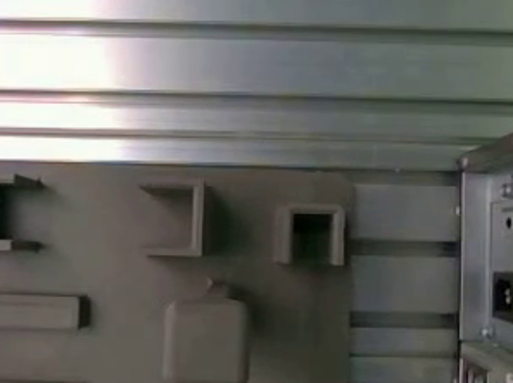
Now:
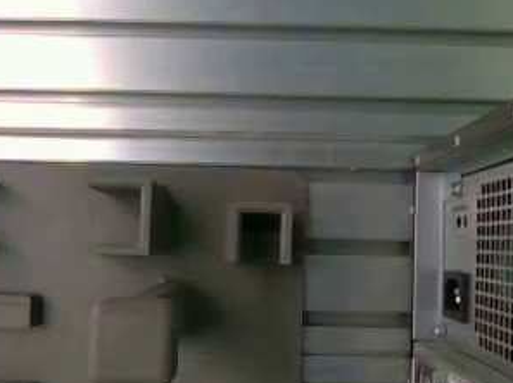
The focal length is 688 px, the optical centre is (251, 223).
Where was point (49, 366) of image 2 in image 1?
[96, 367]
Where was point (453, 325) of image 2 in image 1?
[503, 326]
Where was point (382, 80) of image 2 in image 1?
[427, 81]
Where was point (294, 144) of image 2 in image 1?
[340, 145]
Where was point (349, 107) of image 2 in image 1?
[395, 108]
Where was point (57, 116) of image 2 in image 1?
[103, 117]
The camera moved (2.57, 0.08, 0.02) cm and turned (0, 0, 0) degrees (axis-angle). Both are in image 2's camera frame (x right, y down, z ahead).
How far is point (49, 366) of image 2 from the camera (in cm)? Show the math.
Same point in image 1: (96, 367)
Lens distortion: small
With the camera's turn undone = (96, 367) rotated by (0, 0, 0) degrees = (96, 367)
Disparity in x = 96 - 49 = 47 px
Pixels from centre = 96 - 251 = -155 px
Depth = (focal length * move right - pixels from centre * move ahead) / disparity = (688 * 2.57 - (-155) * 0.02) / 47 = (1768.16 - (-3.1)) / 47 = 1771.26 / 47 = 37.7 cm
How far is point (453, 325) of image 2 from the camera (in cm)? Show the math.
Same point in image 1: (503, 326)
Lens distortion: small
With the camera's turn undone = (503, 326) rotated by (0, 0, 0) degrees = (503, 326)
Disparity in x = 503 - 453 = 50 px
Pixels from centre = 503 - 251 = 252 px
Depth = (focal length * move right - pixels from centre * move ahead) / disparity = (688 * 2.57 - 252 * 0.02) / 50 = (1768.16 - 5.04) / 50 = 1763.12 / 50 = 35.3 cm
